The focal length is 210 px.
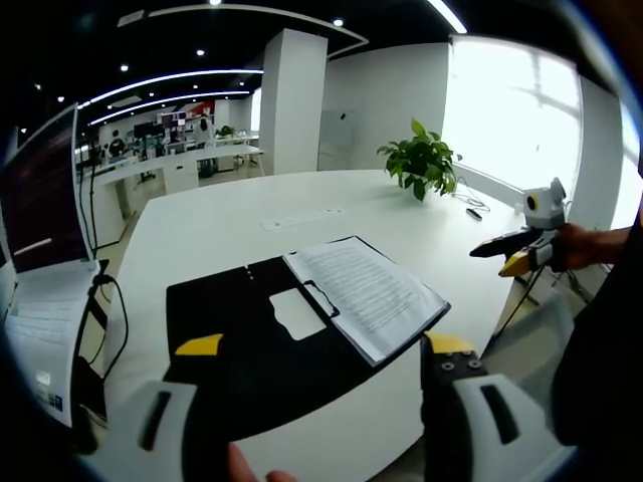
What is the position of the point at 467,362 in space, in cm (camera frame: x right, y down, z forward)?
(6.2, 5.2, 6.4)

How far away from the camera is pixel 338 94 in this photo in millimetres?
2998

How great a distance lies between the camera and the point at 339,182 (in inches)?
42.94

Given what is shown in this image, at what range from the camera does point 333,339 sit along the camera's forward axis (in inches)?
11.70

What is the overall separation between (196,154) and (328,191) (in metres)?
2.18

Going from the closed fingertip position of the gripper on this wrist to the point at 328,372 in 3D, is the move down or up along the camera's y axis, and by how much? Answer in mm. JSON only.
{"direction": "down", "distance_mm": 120}

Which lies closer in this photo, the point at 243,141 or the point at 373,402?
the point at 373,402

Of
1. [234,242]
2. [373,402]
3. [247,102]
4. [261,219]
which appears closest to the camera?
[373,402]

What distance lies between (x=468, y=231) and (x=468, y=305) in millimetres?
466

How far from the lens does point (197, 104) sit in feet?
16.29

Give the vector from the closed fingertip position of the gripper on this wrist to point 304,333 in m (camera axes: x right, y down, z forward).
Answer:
(-0.032, 0.083, 0.186)

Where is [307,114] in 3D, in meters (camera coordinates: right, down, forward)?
(-0.223, -1.796, 2.623)

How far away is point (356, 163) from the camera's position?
3.17 m

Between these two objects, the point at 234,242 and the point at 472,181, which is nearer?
the point at 234,242

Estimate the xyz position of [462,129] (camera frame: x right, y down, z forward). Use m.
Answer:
(1.592, -1.287, 1.784)

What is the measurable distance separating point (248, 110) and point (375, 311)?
303.02 inches

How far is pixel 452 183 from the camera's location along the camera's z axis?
2.783ft

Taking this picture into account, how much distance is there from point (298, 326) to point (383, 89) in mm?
3186

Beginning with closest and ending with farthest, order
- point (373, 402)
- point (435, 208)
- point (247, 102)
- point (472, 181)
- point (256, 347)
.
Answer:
point (373, 402) → point (256, 347) → point (435, 208) → point (472, 181) → point (247, 102)

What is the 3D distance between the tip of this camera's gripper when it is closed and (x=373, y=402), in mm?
187

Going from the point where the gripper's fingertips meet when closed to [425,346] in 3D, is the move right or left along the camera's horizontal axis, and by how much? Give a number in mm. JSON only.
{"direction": "right", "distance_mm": 50}

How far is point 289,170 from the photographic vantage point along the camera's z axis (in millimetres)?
2936

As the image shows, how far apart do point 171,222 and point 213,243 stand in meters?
0.26

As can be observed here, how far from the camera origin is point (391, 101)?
2.33m

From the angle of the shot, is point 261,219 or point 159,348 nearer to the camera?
point 159,348

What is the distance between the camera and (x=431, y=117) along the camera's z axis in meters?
2.00

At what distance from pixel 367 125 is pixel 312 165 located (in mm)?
1047
